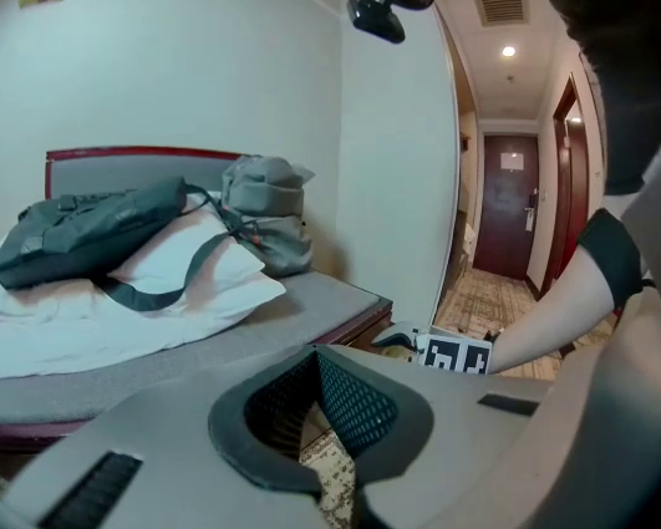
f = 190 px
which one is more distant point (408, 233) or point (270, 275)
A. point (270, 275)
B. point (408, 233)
B

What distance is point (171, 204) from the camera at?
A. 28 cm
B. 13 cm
A

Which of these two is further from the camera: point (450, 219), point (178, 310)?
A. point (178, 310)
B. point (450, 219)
B

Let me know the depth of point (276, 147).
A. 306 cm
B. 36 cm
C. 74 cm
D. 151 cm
C

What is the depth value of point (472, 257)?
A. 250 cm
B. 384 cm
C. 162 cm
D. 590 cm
A

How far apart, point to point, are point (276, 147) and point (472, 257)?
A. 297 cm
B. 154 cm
A

